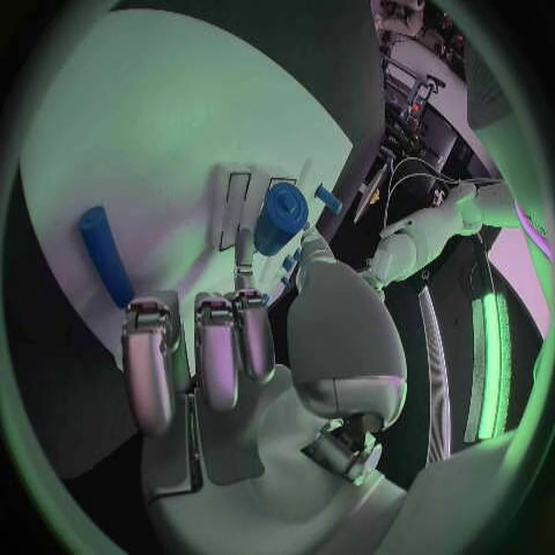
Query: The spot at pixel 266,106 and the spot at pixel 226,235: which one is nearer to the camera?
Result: The spot at pixel 266,106
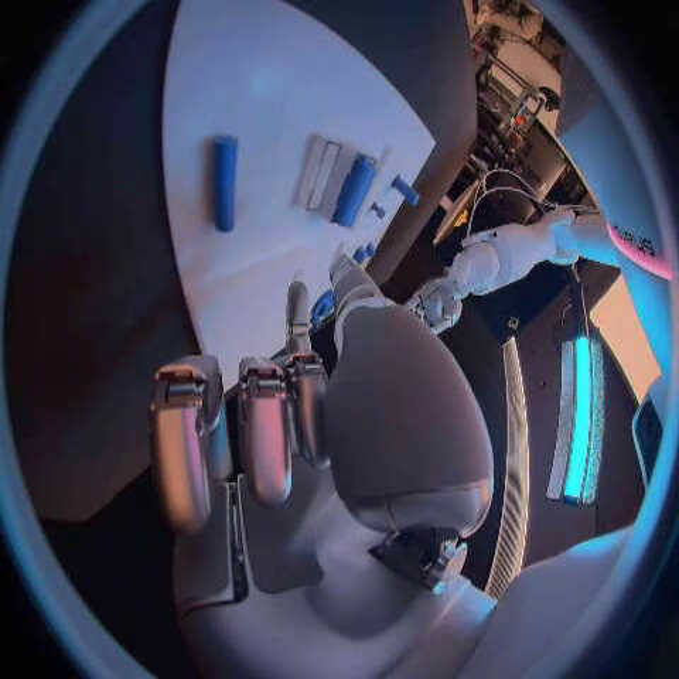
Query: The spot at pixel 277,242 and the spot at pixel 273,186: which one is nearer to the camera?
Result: The spot at pixel 273,186
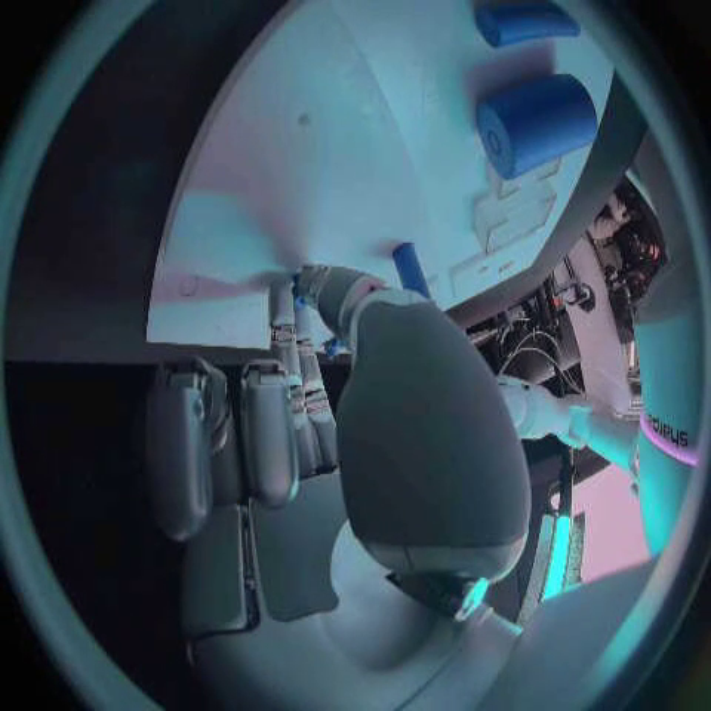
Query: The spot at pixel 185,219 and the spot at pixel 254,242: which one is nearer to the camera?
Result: The spot at pixel 185,219
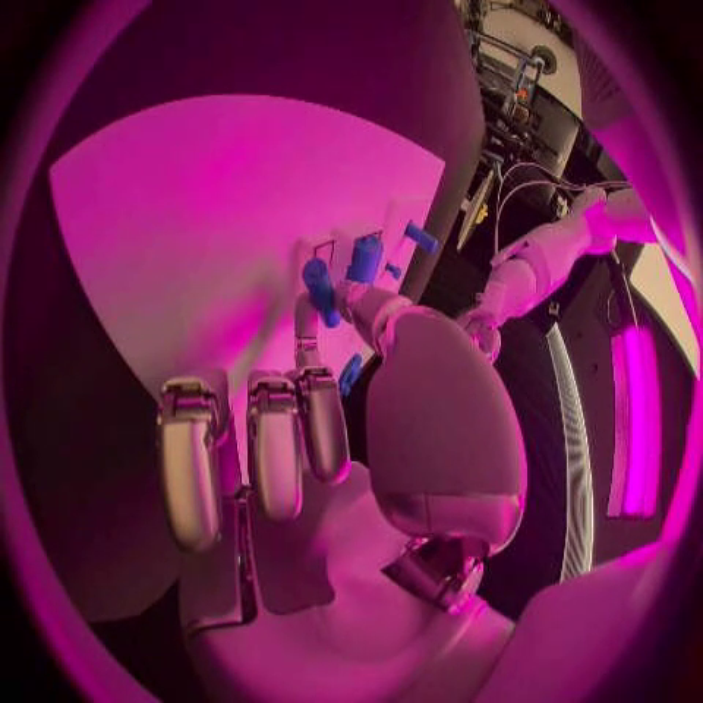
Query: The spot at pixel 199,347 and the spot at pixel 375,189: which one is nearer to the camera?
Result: The spot at pixel 199,347
